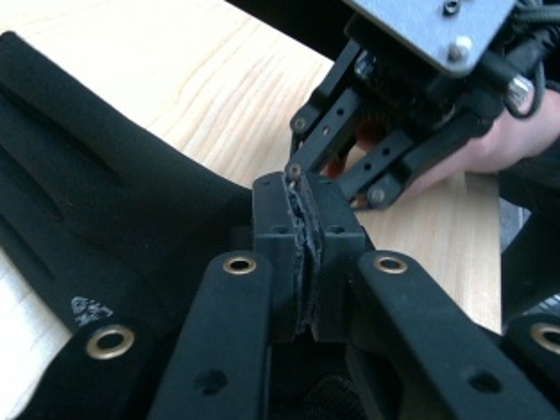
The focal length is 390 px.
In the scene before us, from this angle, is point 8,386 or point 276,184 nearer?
point 276,184

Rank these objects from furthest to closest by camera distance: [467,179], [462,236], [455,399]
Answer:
1. [467,179]
2. [462,236]
3. [455,399]

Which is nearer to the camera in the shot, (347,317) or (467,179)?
(347,317)

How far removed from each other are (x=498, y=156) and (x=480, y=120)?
0.069 meters

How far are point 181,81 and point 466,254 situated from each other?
22.5 centimetres

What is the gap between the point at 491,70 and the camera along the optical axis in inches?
5.79

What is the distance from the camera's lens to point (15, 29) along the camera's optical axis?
0.233m

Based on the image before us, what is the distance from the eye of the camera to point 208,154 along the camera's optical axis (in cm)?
23.6

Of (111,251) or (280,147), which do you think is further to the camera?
(280,147)

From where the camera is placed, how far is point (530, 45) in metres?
0.146

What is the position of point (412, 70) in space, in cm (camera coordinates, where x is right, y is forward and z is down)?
(5.2, 15.5, -5.5)

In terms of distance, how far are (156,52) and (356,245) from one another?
245mm

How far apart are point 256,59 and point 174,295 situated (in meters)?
0.219

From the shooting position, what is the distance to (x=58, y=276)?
15.3cm

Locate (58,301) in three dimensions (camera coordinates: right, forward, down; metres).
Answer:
(-0.088, 0.149, 0.036)

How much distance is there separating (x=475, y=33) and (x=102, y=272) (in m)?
0.161

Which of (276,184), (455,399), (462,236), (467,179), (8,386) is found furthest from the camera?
(467,179)

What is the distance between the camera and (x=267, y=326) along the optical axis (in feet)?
0.198

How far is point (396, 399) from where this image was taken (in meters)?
0.066

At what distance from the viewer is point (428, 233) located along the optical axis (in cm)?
26.2

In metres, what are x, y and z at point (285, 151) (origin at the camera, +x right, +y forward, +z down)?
(0.003, 0.264, -0.040)

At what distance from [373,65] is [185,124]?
0.405 feet

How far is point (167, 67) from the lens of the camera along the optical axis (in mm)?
267
